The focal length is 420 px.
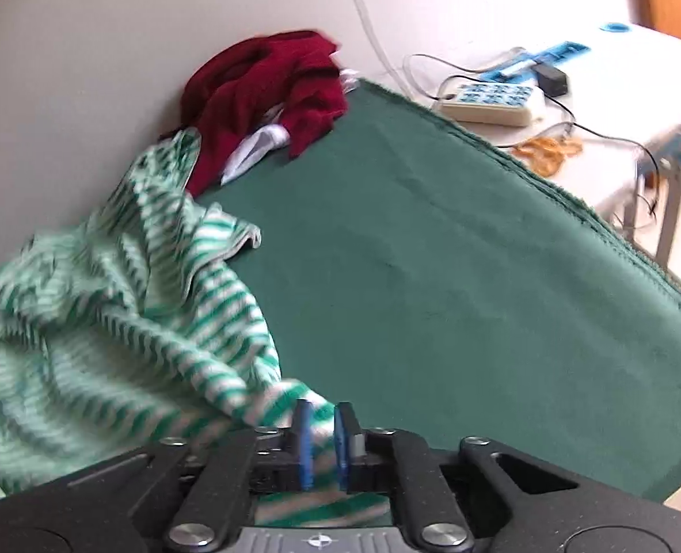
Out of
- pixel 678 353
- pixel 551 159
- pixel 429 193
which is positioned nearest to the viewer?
pixel 678 353

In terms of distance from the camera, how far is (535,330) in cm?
25.0

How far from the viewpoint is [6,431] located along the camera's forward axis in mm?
354

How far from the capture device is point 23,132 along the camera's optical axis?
63.0 cm

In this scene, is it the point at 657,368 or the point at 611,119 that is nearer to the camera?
the point at 657,368

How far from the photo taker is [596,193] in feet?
1.584

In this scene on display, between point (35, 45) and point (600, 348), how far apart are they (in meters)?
0.893

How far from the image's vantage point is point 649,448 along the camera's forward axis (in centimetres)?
17.1

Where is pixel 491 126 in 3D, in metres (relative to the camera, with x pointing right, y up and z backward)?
(0.247, 0.247, -0.646)

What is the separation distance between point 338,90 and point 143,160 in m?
0.300

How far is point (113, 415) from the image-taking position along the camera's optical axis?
31.1 cm

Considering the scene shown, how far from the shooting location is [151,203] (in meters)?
0.506

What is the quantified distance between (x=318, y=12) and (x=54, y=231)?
68.8cm

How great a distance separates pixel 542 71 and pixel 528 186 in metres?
0.481

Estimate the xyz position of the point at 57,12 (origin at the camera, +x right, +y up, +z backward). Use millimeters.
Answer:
(-477, 477, -525)

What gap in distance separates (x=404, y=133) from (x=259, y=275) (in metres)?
0.238

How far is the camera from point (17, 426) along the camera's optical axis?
348 mm

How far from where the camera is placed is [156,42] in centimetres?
63.4

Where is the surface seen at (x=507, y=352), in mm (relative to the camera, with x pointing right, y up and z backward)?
(102, -45, -246)

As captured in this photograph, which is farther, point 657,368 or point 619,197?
point 619,197

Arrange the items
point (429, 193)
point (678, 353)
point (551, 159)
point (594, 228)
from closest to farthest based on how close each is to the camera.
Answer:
point (678, 353) → point (594, 228) → point (429, 193) → point (551, 159)

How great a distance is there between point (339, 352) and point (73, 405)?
0.264 meters

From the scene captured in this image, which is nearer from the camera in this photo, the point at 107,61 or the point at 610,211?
the point at 610,211
